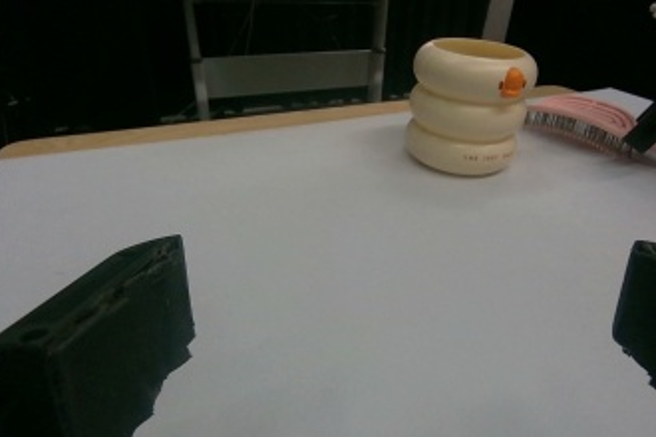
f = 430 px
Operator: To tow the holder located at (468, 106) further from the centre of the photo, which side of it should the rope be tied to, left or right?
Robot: Right
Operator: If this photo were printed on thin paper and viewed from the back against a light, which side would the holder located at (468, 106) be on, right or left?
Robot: Left
